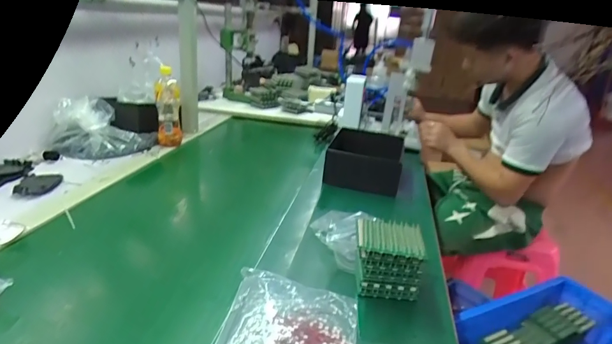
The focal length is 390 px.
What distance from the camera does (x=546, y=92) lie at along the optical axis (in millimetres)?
1276

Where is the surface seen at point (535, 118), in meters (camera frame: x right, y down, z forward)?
(0.717, -0.169, 1.225)

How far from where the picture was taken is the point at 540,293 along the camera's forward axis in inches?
42.78

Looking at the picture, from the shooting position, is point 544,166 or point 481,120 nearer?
point 544,166

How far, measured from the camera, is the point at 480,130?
5.252 feet

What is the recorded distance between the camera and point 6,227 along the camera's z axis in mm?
643

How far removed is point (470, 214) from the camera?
1.282m

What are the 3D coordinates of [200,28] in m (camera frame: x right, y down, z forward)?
(-0.465, -0.631, 1.725)

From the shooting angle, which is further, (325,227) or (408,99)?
(408,99)

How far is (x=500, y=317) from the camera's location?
0.980 m

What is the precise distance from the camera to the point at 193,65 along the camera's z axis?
45.60 inches

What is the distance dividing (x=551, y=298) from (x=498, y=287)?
58.1cm

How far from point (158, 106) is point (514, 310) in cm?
110.9

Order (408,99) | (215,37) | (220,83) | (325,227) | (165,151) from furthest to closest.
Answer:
1. (220,83)
2. (215,37)
3. (408,99)
4. (165,151)
5. (325,227)

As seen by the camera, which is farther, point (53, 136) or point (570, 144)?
point (570, 144)

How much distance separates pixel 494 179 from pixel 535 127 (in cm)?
21.7

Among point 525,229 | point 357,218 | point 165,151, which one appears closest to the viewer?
point 357,218

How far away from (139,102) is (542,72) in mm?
1253

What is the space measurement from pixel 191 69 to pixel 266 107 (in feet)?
1.547

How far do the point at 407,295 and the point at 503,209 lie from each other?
83.7 cm

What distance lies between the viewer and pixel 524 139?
1192mm

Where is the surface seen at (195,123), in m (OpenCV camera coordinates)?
(-0.355, -0.154, 1.255)

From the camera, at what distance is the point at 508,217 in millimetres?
1266
